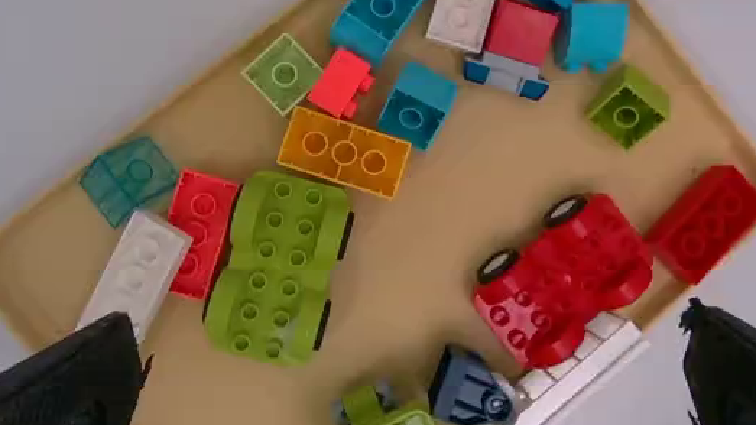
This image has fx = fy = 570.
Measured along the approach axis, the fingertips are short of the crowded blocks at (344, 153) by 19.5 centimeters.
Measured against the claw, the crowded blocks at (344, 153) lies left.
